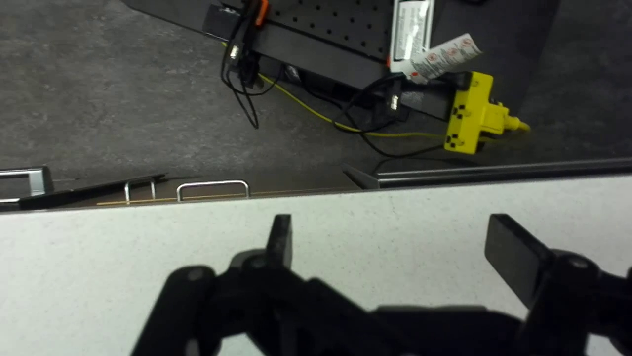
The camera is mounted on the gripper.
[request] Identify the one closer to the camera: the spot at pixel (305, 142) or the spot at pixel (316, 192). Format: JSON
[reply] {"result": "spot at pixel (316, 192)"}
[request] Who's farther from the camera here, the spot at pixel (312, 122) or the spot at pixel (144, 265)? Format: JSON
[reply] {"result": "spot at pixel (312, 122)"}
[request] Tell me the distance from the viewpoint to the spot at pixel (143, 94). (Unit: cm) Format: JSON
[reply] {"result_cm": 125.4}
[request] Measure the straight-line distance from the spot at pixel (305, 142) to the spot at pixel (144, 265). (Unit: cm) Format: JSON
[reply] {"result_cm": 87.0}
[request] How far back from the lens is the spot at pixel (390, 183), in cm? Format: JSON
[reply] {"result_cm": 47.0}
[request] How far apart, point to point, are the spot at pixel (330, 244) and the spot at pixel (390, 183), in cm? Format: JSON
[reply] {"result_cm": 11.6}
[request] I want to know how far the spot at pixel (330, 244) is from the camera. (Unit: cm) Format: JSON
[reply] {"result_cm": 42.5}
